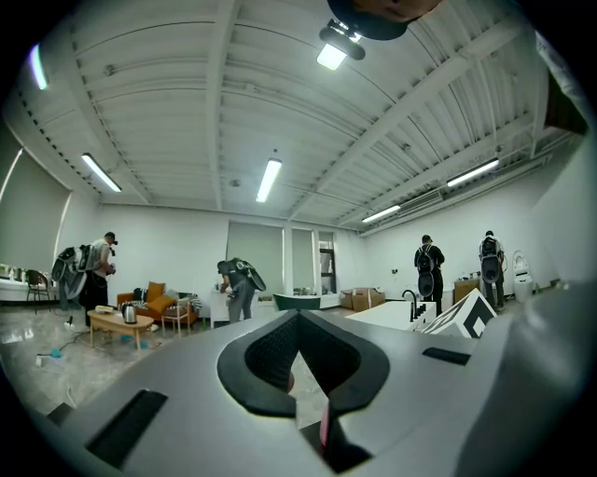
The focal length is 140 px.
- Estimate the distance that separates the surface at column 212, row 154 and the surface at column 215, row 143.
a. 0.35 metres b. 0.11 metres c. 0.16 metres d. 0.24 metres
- c.
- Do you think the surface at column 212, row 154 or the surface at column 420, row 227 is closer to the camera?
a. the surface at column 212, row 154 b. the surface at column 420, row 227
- a.
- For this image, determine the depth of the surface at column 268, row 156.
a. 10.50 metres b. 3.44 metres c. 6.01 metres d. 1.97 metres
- d.
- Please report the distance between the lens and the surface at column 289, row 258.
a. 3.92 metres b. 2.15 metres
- a.
